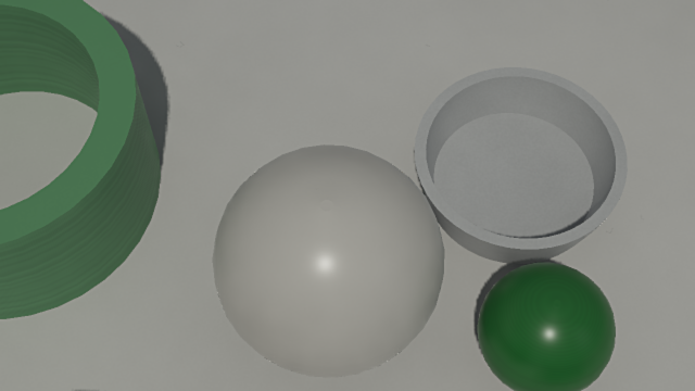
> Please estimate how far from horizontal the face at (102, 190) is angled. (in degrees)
Approx. 90 deg
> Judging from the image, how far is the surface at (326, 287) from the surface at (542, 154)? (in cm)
Approx. 11.7 centimeters
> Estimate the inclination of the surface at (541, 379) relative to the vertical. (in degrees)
Approx. 23 deg
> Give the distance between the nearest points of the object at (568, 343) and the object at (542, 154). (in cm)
Approx. 0.6 centimeters
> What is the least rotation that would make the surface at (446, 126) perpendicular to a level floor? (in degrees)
Approx. 14 deg
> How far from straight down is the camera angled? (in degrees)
Approx. 29 deg
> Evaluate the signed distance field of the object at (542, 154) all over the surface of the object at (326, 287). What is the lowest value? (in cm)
Approx. 1.0 centimeters
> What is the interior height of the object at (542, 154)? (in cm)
Approx. 1.7 centimeters
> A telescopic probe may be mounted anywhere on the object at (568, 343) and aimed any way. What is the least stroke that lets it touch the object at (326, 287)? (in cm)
Approx. 1.4 centimeters
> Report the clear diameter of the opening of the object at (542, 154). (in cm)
Approx. 6.1 centimeters
